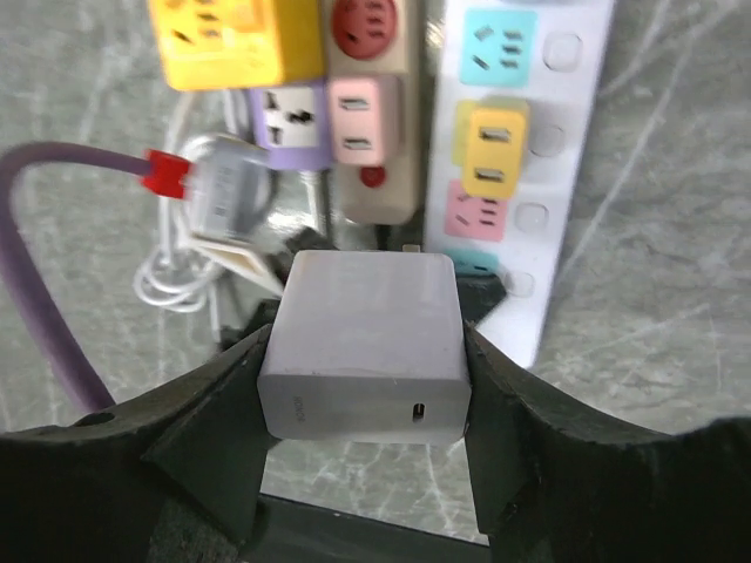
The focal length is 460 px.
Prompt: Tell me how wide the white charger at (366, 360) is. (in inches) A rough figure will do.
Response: 2 in

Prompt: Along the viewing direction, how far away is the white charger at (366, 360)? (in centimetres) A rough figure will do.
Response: 12 cm

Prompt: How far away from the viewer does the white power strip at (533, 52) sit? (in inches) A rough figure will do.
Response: 9 in

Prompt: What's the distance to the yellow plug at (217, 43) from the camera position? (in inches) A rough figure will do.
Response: 8 in

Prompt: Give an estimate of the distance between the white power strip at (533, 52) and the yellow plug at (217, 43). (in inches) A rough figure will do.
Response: 6 in

